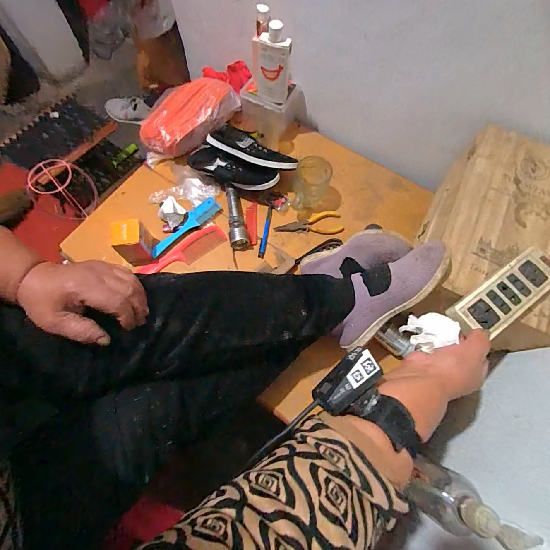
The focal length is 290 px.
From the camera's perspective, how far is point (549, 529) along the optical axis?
1.014 ft

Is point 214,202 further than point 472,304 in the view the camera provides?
Yes

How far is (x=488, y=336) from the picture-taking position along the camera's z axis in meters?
0.365

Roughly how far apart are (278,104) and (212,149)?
18.7cm

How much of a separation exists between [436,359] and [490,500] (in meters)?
0.221

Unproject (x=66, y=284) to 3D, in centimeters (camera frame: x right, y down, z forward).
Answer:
(-21.5, 1.0, 30.1)

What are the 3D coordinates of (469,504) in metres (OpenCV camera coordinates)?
(0.234, 0.277, 0.358)

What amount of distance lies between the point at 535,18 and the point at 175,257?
0.728 meters

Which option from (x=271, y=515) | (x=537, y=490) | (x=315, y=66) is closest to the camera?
(x=271, y=515)

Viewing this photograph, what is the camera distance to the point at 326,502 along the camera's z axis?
22.0cm

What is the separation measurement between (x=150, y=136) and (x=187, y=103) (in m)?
0.119

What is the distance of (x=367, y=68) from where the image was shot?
2.000 feet

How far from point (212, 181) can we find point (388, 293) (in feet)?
1.570

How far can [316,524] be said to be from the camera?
21.0cm

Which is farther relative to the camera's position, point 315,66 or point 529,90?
point 315,66

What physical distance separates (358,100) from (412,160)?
0.643 ft

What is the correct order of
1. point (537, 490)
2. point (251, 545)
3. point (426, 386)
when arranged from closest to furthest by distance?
point (251, 545), point (426, 386), point (537, 490)

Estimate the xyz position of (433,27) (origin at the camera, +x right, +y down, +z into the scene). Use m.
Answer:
(0.271, -0.424, 0.503)

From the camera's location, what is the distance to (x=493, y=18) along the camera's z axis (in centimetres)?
46.2

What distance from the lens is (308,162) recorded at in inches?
25.59

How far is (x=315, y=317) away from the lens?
44.5 cm

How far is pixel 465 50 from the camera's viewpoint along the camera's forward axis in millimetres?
513

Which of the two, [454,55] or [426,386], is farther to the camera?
[454,55]
